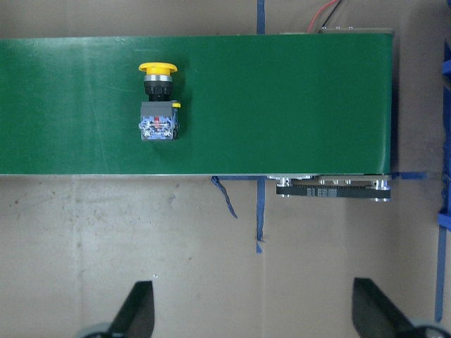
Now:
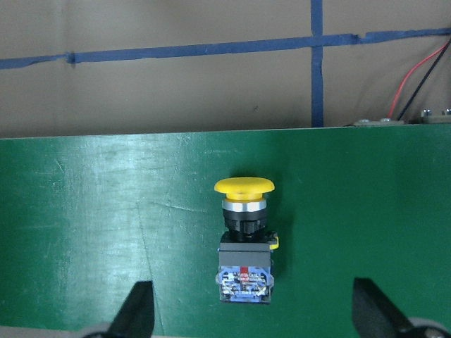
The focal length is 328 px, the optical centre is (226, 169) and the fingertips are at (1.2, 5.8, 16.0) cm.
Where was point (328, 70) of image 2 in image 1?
[268, 7]
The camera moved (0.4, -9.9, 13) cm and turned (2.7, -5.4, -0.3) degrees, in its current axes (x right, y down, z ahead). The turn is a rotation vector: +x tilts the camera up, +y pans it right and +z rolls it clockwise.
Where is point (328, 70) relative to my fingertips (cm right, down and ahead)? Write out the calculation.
In image 1: (268, 7)
Lens distortion: small
Corrected for the turn = (268, 7) rotated by (-2.7, 5.4, 0.3) degrees = (299, 24)
Shift in y = 24 − 70 = -46 px
Pixels from centre = 24 − 169 = -145 px
Depth = (focal length × move down − pixels from centre × move ahead) ÷ shift = (328 × (-9.9) − (-145) × 13) ÷ (-46) = (-3247.2 − (-1885)) ÷ (-46) = -1362.2 ÷ (-46) = 29.6 cm
Right of the camera = (x − centre x) × depth ÷ focal length = (328 − 226) × 29.6 ÷ 328 = 9.2 cm
Down from the camera = (y − centre y) × depth ÷ focal length = (70 − 169) × 29.6 ÷ 328 = -8.9 cm
From the fingertips = (right, down, depth) − fingertips = (9.2, -8.9, 29.6) − (1.2, 5.8, 16.0) = (8.0, -14.7, 13.6) cm
If I closed now, would that point be between the fingertips? no
